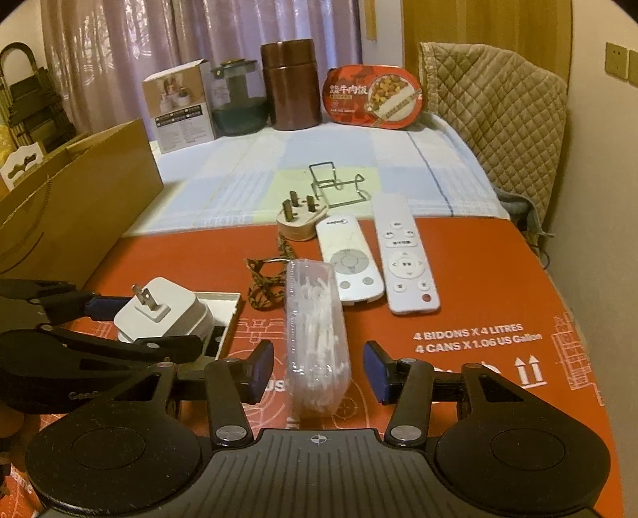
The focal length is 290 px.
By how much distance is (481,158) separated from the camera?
1.979 feet

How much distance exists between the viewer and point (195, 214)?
13.99 inches

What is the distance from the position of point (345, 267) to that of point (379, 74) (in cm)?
45.3

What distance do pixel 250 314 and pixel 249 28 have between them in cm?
148.2

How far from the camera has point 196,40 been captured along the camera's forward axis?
3.356 ft

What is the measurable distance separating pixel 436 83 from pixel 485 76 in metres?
0.129

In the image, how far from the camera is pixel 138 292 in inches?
7.15

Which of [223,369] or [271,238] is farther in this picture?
[271,238]

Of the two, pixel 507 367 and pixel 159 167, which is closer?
pixel 507 367

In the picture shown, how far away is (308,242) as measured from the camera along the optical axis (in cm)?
29.5

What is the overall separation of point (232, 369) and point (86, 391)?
68 mm

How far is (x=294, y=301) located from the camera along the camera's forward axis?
0.135 m

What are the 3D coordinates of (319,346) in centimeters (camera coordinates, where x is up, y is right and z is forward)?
(-2.9, 0.0, 11.9)

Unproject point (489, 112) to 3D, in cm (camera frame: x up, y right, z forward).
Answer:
(37.4, 39.1, 52.6)

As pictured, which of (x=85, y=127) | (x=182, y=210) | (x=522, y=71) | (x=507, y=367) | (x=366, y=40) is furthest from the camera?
(x=85, y=127)

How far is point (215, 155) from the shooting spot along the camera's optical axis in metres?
0.508

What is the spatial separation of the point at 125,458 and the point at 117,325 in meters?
0.168

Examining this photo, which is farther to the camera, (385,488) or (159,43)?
(159,43)

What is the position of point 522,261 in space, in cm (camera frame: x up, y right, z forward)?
(1.4, 20.1, 24.5)

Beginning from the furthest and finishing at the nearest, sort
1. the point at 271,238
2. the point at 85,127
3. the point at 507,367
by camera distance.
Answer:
1. the point at 85,127
2. the point at 271,238
3. the point at 507,367

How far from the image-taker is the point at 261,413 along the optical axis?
0.173m

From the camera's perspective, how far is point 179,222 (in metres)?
0.348

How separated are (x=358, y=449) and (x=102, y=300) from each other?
8.34 inches
